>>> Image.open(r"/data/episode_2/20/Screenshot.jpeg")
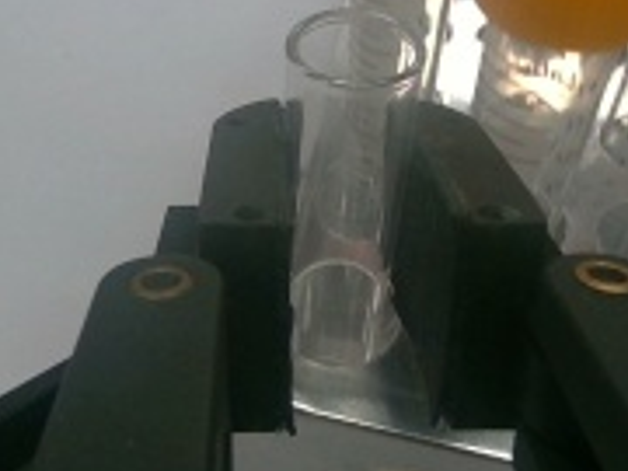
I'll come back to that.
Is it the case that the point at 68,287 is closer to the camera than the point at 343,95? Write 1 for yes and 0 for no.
0

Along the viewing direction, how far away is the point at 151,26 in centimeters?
I'd estimate 26.8cm.

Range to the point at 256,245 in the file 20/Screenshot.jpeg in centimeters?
That's 7.8cm.

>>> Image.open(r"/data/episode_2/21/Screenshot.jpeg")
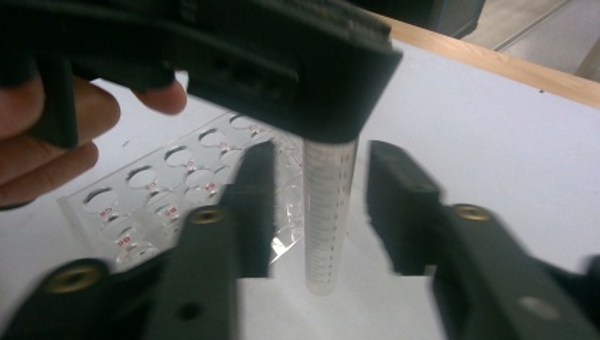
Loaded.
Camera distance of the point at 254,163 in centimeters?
I'd estimate 9.6cm.

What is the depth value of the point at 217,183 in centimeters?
Roughly 17.3cm from the viewpoint.

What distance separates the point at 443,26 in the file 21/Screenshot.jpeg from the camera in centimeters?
Somewhere near 148.9cm.

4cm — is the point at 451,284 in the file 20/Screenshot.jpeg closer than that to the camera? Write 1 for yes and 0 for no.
0

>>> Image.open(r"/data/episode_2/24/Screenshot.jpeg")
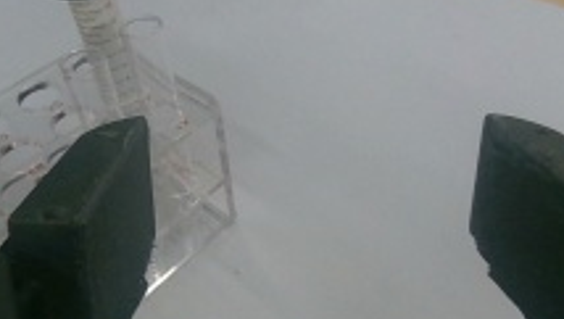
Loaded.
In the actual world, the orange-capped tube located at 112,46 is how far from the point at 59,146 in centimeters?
Looks like 4.4cm.

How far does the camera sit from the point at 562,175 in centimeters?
Depth: 8.0cm.

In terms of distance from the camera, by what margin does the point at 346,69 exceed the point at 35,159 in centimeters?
Just about 14.1cm.

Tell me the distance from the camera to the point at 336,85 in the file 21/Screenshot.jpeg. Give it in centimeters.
5.9cm or so.

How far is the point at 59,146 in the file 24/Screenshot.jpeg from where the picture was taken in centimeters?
It's about 20.9cm away.

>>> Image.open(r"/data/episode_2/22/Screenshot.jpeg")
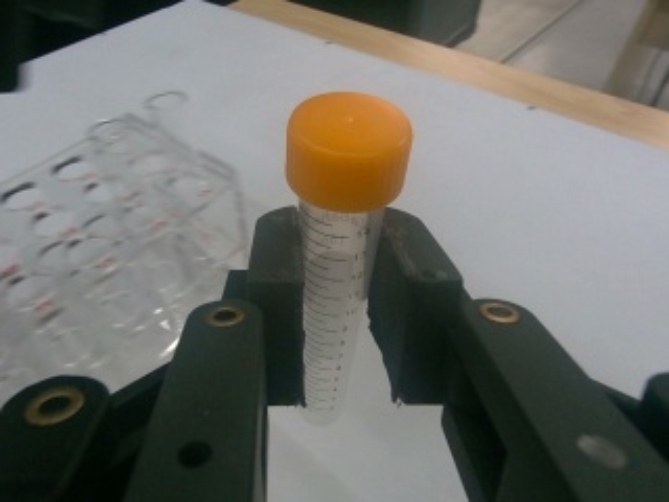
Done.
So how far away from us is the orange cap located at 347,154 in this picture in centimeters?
Depth: 6.4cm.

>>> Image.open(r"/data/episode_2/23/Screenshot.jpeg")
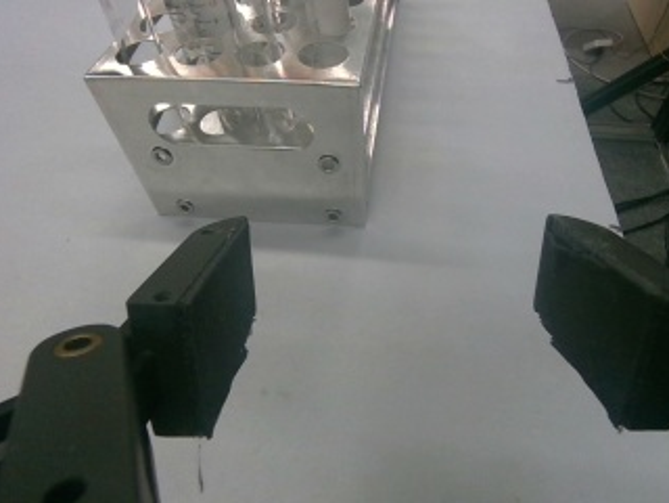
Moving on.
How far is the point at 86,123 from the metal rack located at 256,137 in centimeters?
Somewhere around 15.3cm.

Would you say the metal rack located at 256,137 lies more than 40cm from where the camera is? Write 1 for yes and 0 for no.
0

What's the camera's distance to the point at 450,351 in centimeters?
Close to 16.9cm.

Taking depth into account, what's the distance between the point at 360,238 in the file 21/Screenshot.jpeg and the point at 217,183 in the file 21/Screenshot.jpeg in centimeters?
approx 11.1cm

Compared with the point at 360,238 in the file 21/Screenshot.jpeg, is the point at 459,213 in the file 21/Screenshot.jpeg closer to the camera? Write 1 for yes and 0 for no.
1

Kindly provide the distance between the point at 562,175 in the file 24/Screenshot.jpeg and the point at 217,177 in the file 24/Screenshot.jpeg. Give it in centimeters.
Close to 19.4cm.

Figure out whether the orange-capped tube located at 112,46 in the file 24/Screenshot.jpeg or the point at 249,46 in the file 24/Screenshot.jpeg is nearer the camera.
I'd say the orange-capped tube located at 112,46 in the file 24/Screenshot.jpeg.

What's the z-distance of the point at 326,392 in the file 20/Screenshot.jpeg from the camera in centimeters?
Around 9.3cm.

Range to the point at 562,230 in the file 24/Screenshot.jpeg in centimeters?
Approximately 7.9cm.

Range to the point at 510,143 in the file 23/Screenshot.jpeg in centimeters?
Close to 24.3cm.

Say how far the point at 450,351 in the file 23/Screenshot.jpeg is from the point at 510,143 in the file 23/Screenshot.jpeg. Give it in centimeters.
Looks like 13.3cm.

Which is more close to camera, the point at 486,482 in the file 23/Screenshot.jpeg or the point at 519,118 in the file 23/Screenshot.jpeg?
The point at 486,482 in the file 23/Screenshot.jpeg, I think.

